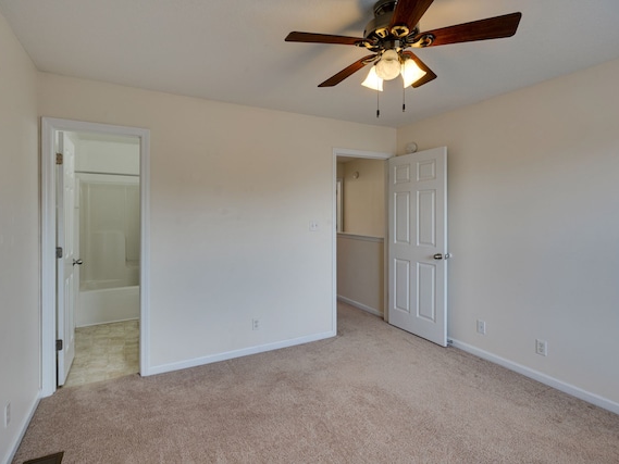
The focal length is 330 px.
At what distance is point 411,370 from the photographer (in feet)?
9.45

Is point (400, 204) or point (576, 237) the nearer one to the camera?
point (576, 237)

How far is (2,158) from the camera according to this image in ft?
5.56

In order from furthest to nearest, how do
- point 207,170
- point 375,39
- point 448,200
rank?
point 448,200
point 207,170
point 375,39

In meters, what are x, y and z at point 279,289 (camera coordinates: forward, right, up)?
(3.34, -0.31, -0.58)

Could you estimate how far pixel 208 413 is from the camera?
87.1 inches

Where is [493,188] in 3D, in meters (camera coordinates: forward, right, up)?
(3.05, 1.64, 0.39)

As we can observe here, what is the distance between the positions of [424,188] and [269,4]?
2444 mm

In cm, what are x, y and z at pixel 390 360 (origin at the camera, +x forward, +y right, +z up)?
(307, 73, -117)

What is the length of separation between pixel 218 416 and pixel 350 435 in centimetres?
86

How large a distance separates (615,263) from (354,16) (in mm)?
2335

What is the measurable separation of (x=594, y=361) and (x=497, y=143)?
1817 millimetres

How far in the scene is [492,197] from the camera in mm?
3064

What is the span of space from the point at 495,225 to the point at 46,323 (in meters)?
3.70

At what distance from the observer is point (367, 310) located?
4.64 m

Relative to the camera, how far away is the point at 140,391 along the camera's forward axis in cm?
247

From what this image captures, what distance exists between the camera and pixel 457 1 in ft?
5.33

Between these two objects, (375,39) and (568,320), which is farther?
(568,320)

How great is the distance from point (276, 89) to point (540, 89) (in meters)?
2.07

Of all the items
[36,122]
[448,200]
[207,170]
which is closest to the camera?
[36,122]

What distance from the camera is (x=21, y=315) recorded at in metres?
1.97

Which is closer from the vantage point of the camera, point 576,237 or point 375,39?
point 375,39

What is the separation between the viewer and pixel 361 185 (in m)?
5.01
